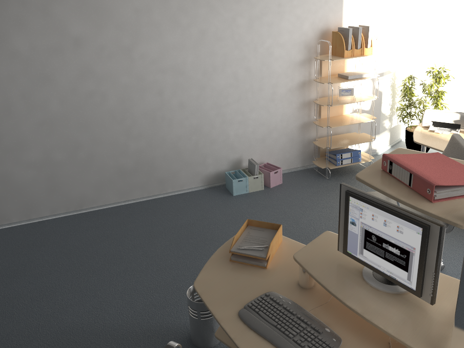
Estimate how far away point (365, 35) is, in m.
4.98
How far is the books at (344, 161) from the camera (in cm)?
541.9
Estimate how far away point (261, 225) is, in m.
2.66
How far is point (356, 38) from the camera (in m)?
4.96
